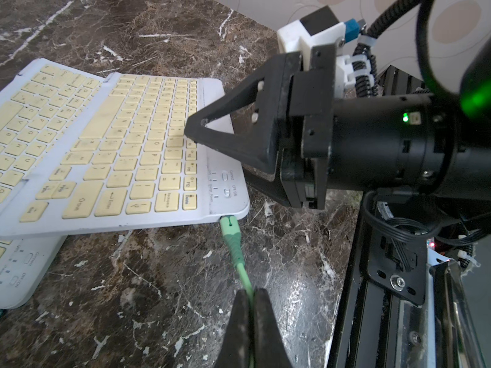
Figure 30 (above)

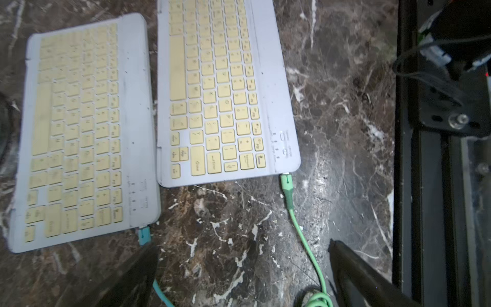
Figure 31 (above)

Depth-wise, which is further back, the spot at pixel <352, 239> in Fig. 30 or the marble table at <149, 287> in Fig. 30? spot at pixel <352, 239> in Fig. 30
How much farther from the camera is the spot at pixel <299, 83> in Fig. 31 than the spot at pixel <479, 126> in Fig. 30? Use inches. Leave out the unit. 4.5
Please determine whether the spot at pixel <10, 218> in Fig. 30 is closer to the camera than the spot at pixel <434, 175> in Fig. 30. No.
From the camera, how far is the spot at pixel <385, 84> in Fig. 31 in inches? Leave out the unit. 7.8
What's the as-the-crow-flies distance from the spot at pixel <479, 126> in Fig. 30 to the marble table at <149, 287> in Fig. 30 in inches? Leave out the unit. 9.6
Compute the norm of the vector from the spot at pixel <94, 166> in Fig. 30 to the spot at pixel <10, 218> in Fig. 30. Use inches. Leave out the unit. 2.1
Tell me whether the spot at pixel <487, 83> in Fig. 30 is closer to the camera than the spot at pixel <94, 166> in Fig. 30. Yes.
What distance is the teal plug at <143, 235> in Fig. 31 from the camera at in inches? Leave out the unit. 6.5
